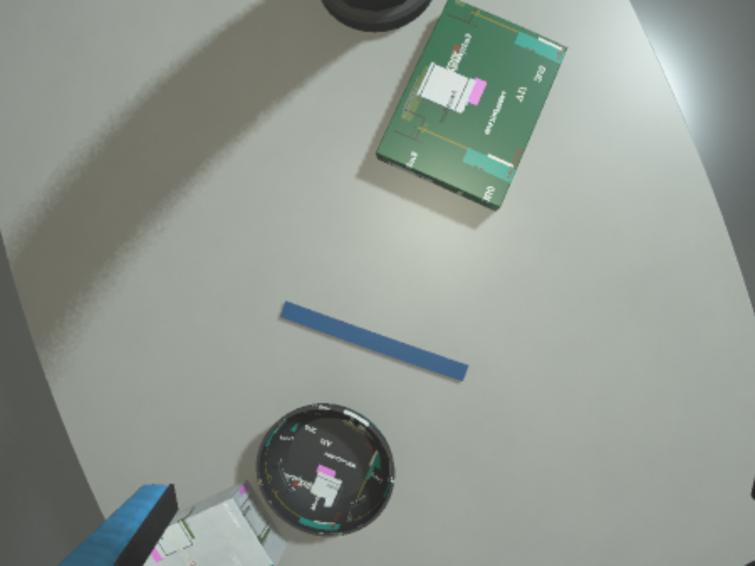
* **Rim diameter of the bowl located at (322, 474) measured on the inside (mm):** 87
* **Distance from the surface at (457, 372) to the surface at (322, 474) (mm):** 119
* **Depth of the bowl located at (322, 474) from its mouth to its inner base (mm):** 32
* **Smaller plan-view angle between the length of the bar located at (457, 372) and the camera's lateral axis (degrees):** 19
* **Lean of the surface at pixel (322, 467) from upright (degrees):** 90
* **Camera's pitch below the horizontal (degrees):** 86
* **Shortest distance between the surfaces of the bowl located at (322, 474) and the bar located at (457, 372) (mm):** 44
